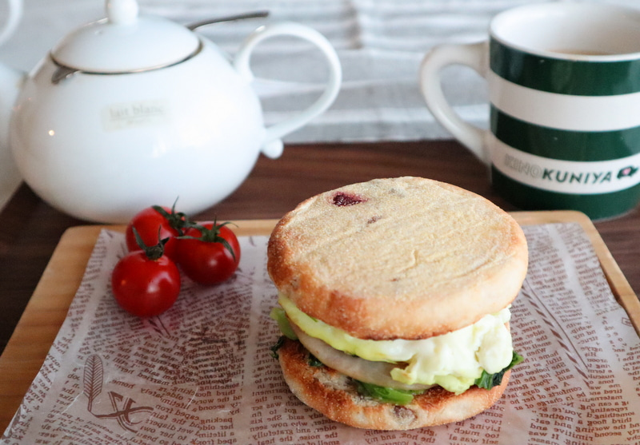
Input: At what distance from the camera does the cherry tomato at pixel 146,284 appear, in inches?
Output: ~14.1 inches
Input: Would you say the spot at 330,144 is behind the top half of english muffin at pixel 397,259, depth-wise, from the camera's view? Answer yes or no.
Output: Yes
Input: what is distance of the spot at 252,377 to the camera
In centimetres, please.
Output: ~34.0 centimetres
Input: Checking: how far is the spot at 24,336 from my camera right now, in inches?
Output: ~14.2 inches
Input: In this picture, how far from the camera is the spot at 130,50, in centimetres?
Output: ~38.1 centimetres
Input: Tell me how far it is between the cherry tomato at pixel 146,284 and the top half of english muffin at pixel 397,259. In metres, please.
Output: ~0.106 metres
